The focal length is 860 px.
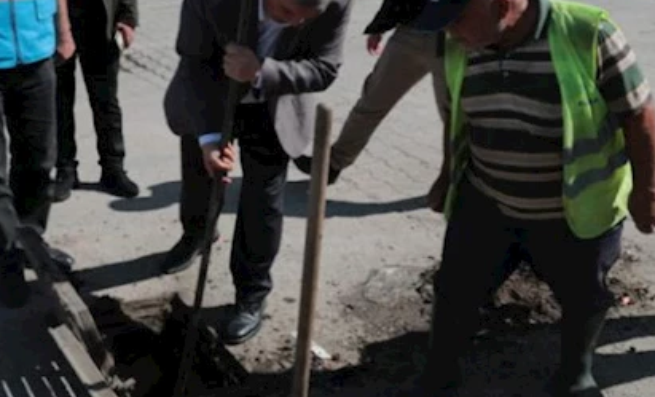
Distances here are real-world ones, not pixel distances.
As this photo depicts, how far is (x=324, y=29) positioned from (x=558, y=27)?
1.00 meters

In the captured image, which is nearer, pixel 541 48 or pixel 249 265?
pixel 541 48

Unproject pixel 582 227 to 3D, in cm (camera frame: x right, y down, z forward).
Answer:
(77, 8, 275)

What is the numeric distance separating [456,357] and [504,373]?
396mm

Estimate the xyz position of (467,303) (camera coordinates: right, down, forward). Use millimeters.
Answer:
(475, 357, 3056)

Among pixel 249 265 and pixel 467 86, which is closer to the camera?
pixel 467 86

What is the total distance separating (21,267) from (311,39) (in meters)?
1.65

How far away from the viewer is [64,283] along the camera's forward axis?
11.0 feet

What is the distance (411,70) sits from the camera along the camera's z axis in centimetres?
445

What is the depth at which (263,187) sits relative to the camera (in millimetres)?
3453

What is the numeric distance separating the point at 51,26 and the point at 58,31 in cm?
30

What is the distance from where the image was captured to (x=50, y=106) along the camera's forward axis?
12.2ft

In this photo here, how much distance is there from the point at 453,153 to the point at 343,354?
1.05 meters

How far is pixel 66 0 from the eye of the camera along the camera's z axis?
4243mm

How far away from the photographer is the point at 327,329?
12.2 ft

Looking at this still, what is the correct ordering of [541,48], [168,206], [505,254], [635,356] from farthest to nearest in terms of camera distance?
[168,206]
[635,356]
[505,254]
[541,48]

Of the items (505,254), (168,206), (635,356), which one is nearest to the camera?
(505,254)

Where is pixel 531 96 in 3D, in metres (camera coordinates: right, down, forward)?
(0.60, -0.31, 2.62)

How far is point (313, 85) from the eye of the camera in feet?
10.7

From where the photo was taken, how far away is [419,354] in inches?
140

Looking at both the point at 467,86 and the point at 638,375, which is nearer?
the point at 467,86

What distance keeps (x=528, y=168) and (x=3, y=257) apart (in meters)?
2.26

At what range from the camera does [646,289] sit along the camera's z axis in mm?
4048
